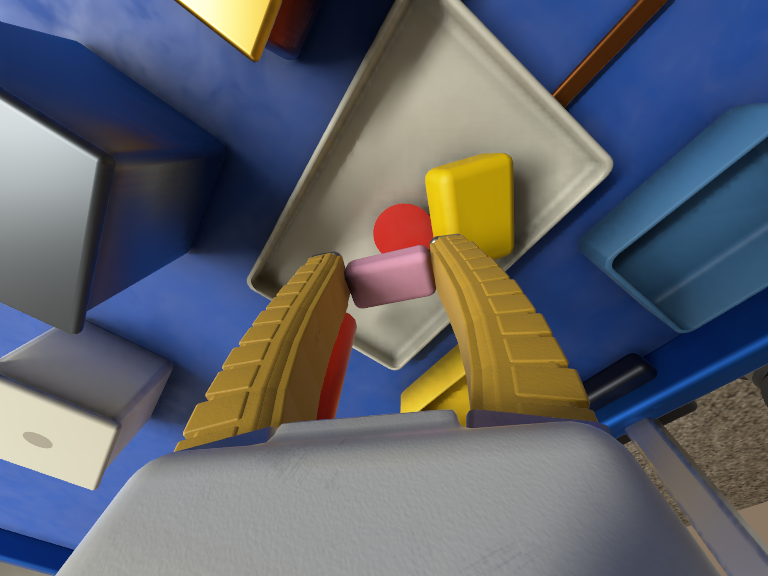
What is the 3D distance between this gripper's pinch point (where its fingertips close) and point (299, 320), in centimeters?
7.3

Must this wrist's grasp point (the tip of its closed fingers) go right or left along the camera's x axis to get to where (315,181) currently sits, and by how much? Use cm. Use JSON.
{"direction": "left", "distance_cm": 5.9}

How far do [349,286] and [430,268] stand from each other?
0.153 ft

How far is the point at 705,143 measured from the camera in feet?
0.636

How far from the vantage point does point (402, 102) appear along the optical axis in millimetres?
204

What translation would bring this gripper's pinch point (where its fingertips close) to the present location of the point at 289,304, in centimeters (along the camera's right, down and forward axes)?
(-4.1, 1.8, -5.2)

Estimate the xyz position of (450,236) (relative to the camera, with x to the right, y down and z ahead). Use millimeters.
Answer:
(36, -28, 155)

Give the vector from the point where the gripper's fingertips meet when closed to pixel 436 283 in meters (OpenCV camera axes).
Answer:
(0.026, 0.009, -0.010)

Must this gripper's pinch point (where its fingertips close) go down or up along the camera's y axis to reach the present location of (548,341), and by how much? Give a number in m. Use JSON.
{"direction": "down", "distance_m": 0.025}

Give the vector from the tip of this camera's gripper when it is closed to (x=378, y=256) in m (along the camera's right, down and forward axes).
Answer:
(-0.006, -0.007, -0.005)

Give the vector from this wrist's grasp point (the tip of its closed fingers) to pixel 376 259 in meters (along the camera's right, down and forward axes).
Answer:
(-0.007, -0.005, -0.008)

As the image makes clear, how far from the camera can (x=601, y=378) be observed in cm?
30.8

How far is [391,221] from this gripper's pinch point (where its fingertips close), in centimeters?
7.4

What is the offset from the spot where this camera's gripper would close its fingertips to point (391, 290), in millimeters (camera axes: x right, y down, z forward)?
(2, 13, -6)

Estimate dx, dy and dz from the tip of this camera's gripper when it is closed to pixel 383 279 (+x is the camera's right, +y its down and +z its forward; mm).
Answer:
(-3, 6, -9)

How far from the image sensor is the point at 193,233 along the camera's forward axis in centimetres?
26.0

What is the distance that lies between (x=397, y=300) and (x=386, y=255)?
2.7 centimetres

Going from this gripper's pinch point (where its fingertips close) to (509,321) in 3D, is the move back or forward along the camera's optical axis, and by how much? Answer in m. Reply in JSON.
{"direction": "back", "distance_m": 0.084}

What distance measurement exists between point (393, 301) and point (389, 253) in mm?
28

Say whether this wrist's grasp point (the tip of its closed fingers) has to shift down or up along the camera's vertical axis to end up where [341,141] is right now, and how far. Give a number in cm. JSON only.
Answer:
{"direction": "up", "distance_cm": 10.1}
